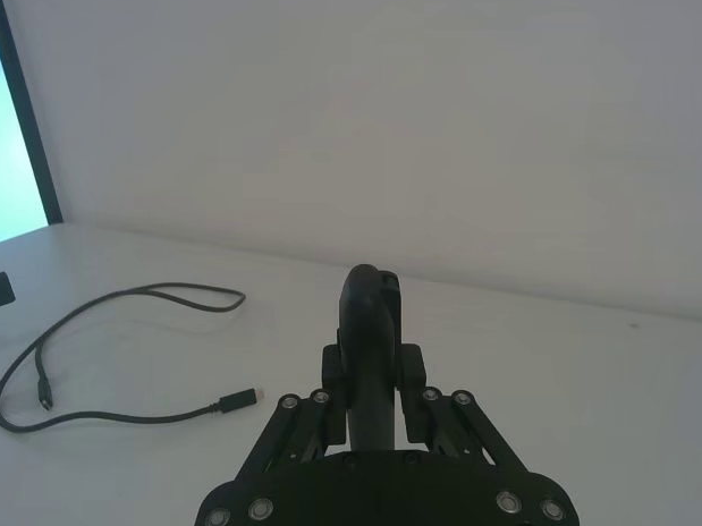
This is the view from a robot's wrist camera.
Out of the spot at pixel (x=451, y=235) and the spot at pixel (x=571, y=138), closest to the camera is the spot at pixel (x=571, y=138).
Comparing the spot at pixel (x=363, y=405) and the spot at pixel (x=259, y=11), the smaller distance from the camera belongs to the spot at pixel (x=363, y=405).
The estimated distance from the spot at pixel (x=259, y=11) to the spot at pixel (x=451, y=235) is 37.4 centimetres.
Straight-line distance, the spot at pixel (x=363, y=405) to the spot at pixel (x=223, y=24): 57.4 centimetres.
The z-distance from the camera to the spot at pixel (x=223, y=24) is 57.3 centimetres.
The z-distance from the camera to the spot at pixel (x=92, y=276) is 59.2 centimetres.
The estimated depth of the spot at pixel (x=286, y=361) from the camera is 44.2 centimetres.
